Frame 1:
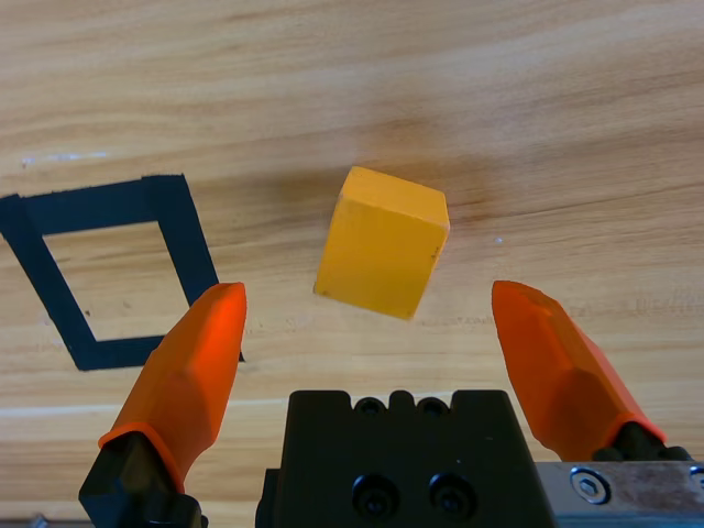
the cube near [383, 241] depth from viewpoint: 15 cm.
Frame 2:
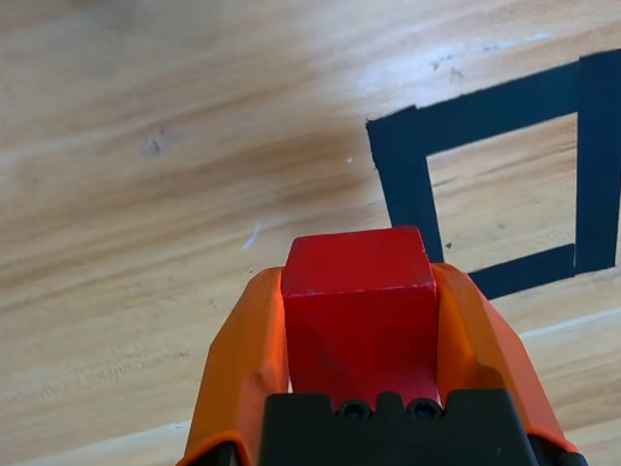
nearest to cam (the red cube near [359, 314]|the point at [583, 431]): The red cube near [359, 314].
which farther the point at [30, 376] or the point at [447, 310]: The point at [30, 376].
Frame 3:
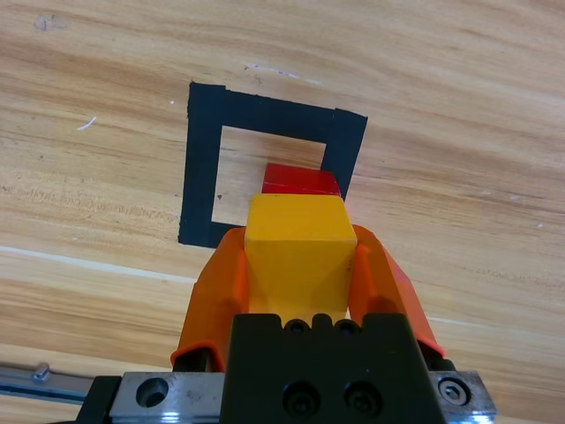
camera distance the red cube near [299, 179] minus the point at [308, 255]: 6 cm.
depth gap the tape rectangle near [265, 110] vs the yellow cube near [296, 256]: 7 cm.
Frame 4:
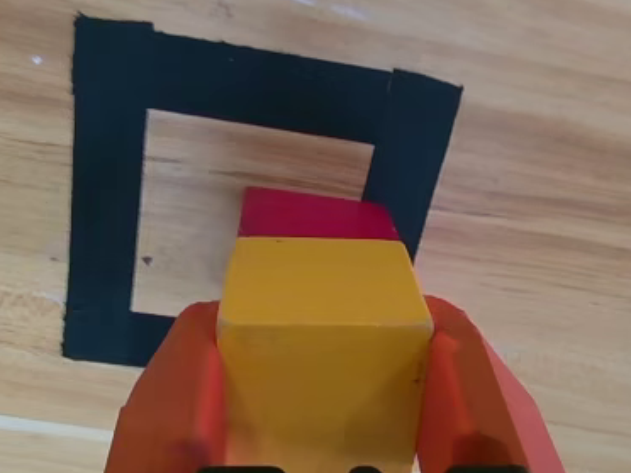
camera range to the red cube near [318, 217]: 18 cm.
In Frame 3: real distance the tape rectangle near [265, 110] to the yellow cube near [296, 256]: 11 cm.
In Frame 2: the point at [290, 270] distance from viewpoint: 13 cm.
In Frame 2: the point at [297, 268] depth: 13 cm.
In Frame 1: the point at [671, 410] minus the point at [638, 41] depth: 7 cm.
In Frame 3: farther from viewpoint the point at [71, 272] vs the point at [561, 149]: The point at [71, 272].
